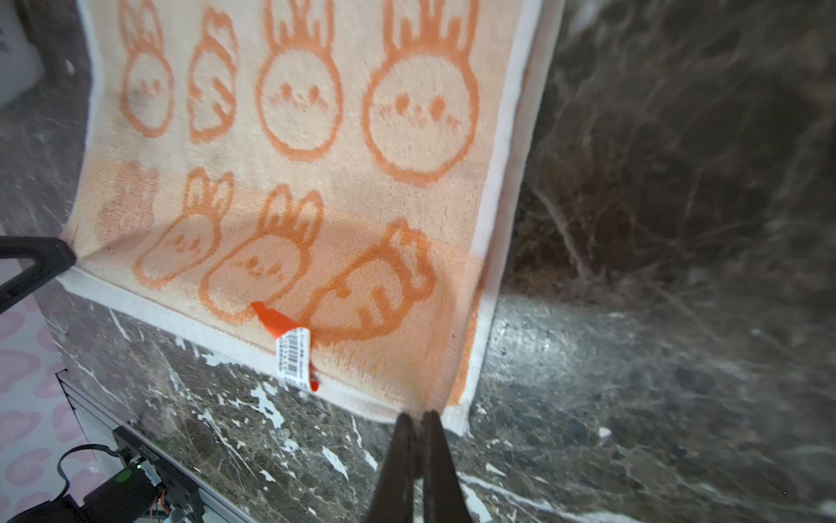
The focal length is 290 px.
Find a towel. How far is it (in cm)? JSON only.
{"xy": [309, 138], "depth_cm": 13.0}
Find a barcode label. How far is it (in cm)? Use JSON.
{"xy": [294, 344], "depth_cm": 12.1}
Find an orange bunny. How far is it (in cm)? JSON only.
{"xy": [262, 267], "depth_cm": 13.9}
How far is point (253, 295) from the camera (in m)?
0.133
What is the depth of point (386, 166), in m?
0.119
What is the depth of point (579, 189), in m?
0.101
